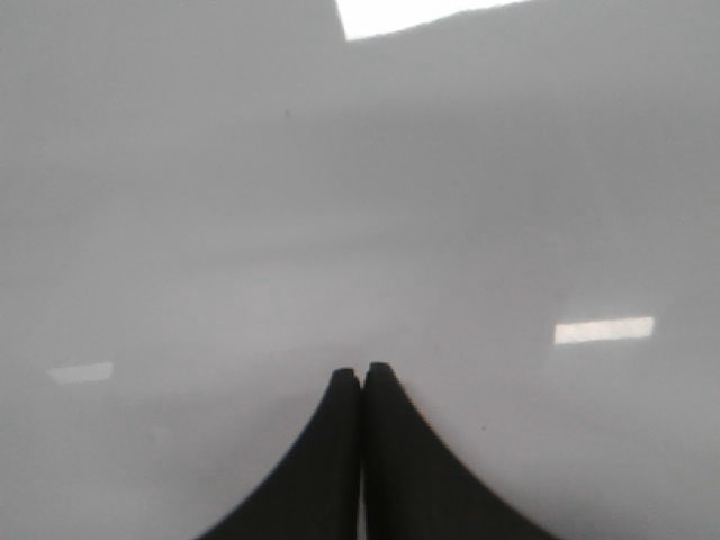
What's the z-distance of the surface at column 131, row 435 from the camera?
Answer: 16.6 cm
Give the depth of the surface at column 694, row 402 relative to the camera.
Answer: 13.5 cm
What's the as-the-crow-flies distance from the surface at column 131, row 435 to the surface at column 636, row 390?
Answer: 14.2 cm
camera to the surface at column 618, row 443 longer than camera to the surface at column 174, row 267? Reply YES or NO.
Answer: NO
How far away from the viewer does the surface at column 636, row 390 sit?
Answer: 13.7 cm
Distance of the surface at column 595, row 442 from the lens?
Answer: 13.9 cm
